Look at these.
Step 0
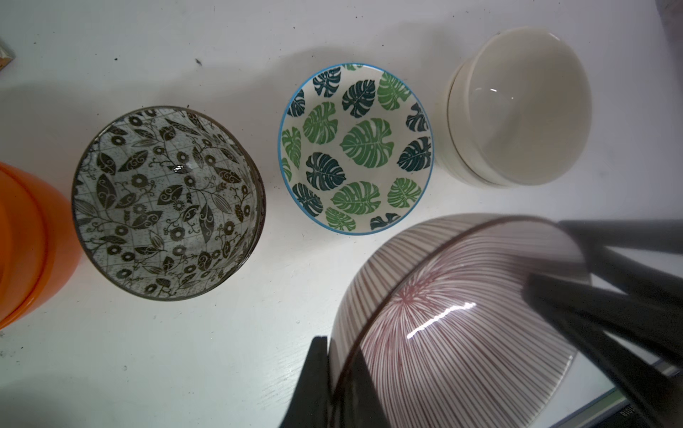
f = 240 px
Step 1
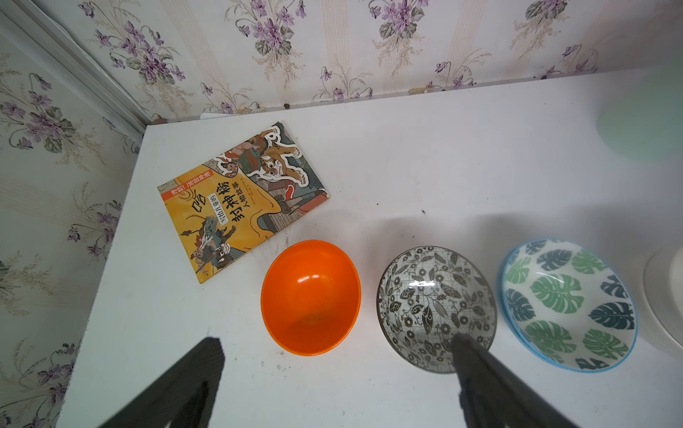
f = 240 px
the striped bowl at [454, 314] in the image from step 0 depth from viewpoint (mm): 133
